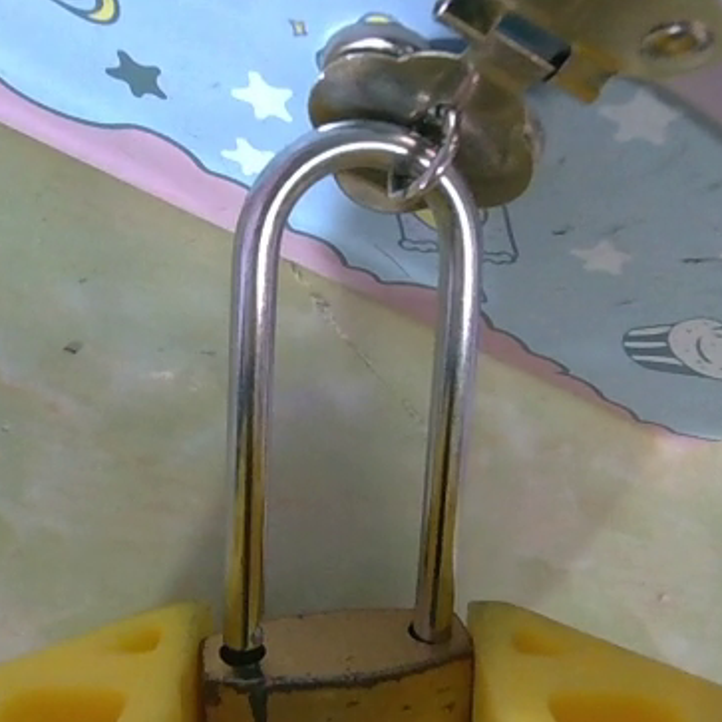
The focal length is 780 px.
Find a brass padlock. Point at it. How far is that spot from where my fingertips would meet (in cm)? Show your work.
Where the fingertips would meet: pixel (333, 600), depth ≈ 9.5 cm
Brass padlock: pixel (335, 709), depth ≈ 7.5 cm
Forward = object depth - fingertip depth = 7.5 - 9.5 = -2.0 cm
Right of the fingertips ≈ 0.0 cm
Down from the fingertips ≈ 0.4 cm
Straight-line distance = √(forward² + right² + down²) = √((-2.0)² + 0.0² + 0.4²) = 2.0 cm
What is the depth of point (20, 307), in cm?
9.7
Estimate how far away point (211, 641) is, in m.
0.08
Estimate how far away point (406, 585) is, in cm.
10.9
